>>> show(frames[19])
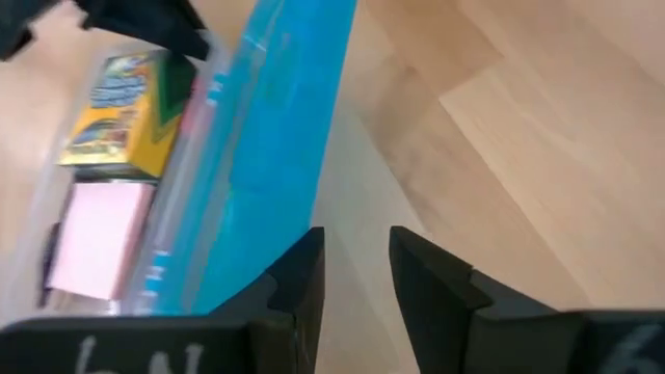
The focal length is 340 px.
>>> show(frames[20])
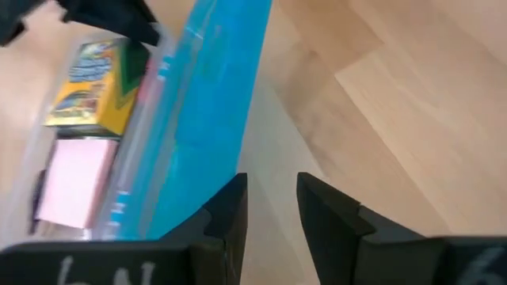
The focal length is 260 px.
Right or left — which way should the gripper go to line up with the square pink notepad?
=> Left.
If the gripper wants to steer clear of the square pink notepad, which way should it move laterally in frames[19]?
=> Right.
